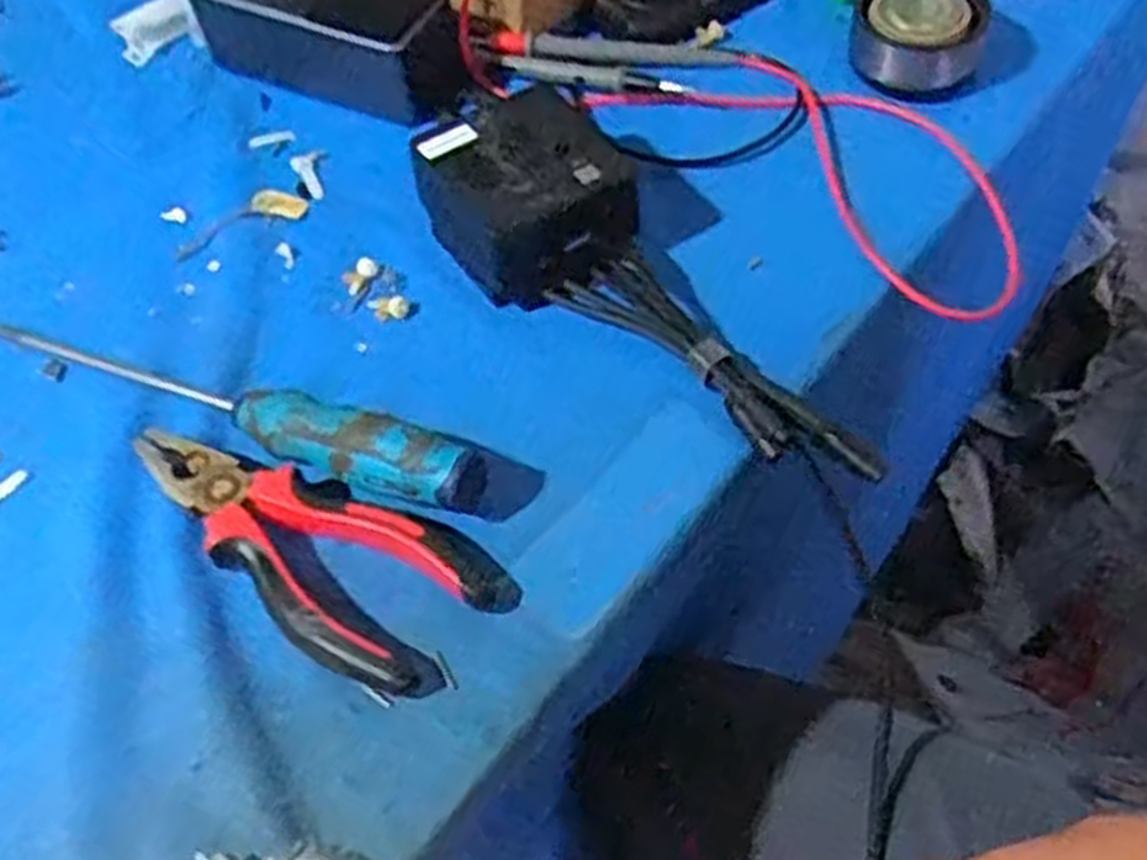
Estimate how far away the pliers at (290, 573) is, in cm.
41.9
